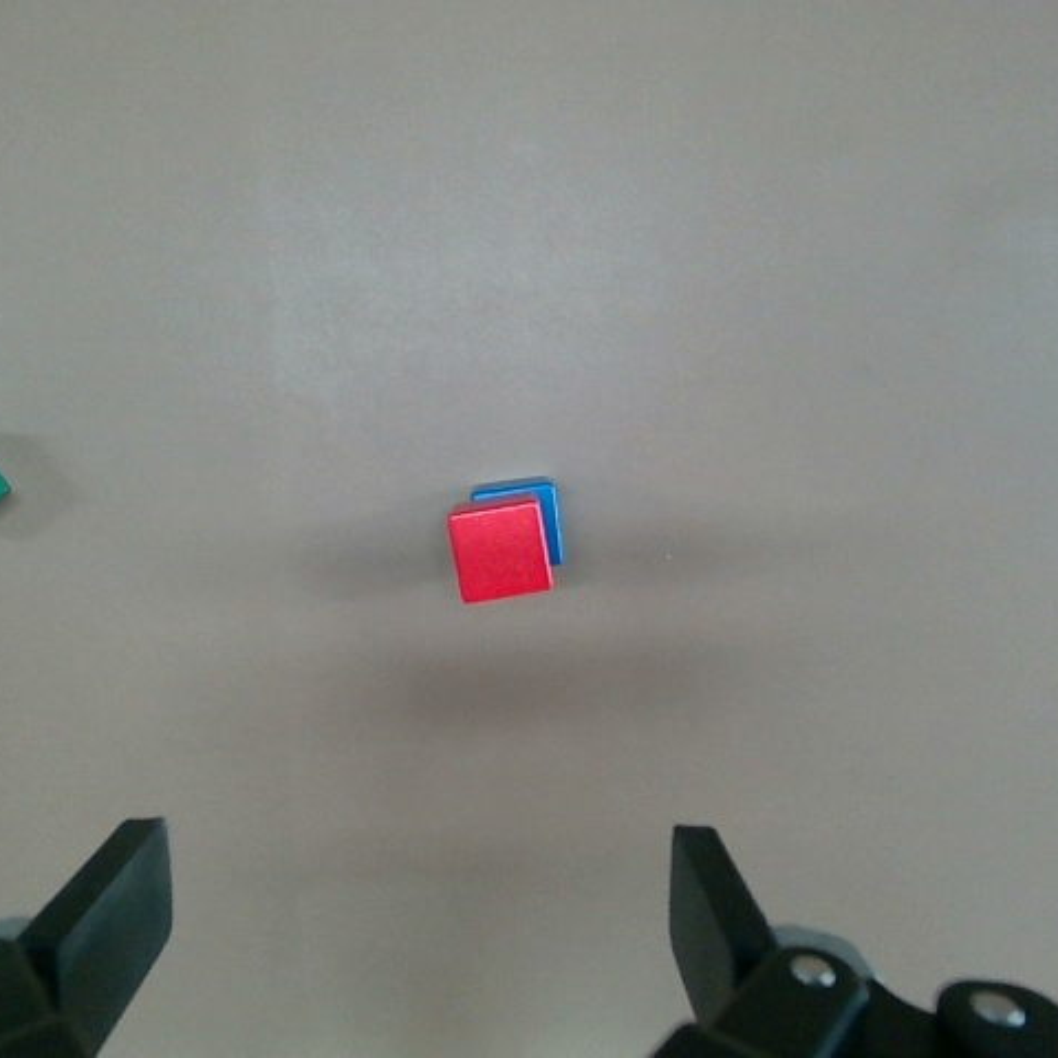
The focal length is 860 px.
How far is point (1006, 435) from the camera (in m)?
0.54
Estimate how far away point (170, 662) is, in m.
0.57
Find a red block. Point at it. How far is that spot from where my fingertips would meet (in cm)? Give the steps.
Where the fingertips would meet: pixel (428, 843), depth ≈ 16.4 cm
Red block: pixel (494, 534), depth ≈ 45.0 cm
Ahead = object depth - fingertip depth = 45.0 - 16.4 = 28.6 cm
Right of the fingertips ≈ 1.6 cm
Down from the fingertips ≈ -5.9 cm
Straight-line distance = sqrt(ahead^2 + right^2 + down^2) = sqrt(28.6^2 + 1.6^2 + (-5.9)^2) = 29.2 cm
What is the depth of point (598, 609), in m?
0.56
